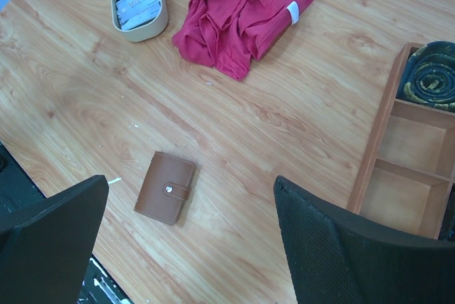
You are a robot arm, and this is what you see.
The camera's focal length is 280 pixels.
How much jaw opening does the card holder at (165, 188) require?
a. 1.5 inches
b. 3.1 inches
b.
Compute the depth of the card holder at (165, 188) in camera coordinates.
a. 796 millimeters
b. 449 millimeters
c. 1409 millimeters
b.
